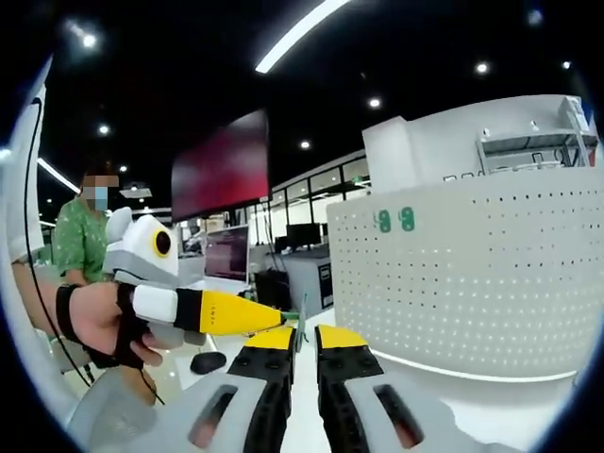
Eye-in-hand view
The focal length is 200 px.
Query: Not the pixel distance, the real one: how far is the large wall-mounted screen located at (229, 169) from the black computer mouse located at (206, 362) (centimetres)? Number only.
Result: 62.5
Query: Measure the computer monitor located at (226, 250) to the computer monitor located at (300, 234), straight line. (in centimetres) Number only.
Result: 227.9
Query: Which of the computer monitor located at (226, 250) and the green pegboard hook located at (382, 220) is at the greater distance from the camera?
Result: computer monitor
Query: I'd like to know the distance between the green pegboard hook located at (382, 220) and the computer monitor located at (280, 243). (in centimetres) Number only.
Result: 268.2
